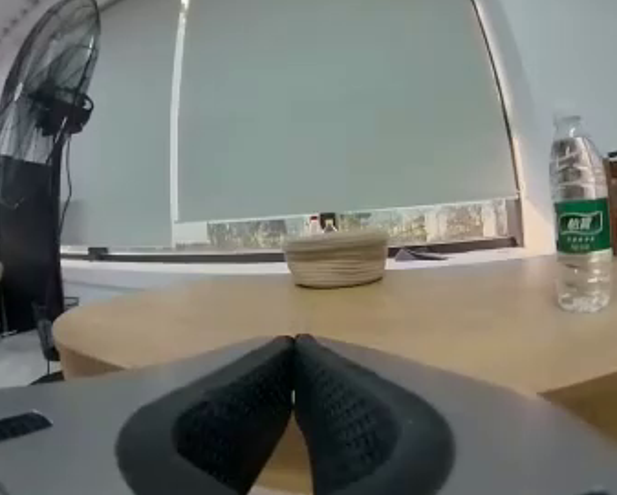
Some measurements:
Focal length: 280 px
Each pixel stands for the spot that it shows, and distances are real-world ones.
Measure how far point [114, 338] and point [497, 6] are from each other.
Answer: Looks like 1.88 metres.
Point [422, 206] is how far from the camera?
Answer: About 1.28 metres.
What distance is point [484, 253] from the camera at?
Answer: It's roughly 1.23 metres from the lens.
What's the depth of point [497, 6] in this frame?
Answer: Roughly 0.93 metres from the viewpoint.
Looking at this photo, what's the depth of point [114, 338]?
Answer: The camera is 0.30 metres from point [114, 338].
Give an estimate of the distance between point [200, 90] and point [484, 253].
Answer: Close to 1.81 metres.
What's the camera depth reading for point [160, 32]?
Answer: Around 1.47 metres.
